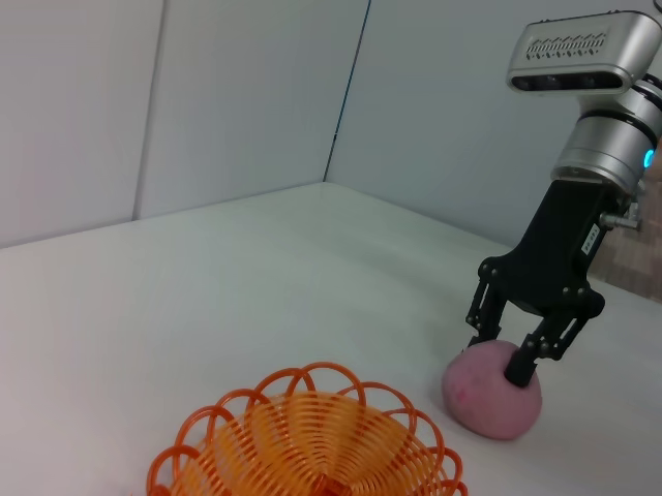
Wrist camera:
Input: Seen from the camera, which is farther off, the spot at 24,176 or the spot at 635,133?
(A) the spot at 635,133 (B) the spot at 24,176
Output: B
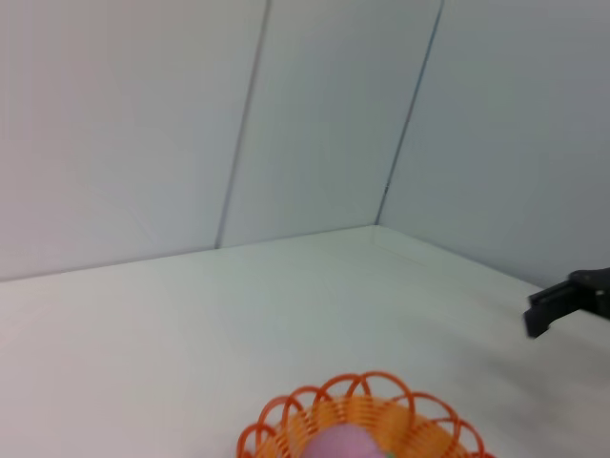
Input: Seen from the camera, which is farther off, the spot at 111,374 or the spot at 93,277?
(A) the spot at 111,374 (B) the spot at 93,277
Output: B
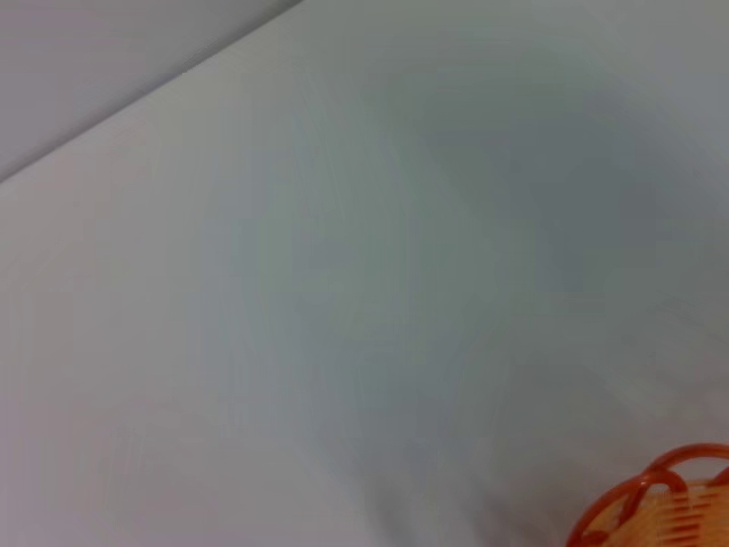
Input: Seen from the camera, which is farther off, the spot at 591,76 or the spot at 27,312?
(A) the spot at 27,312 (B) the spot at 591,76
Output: B
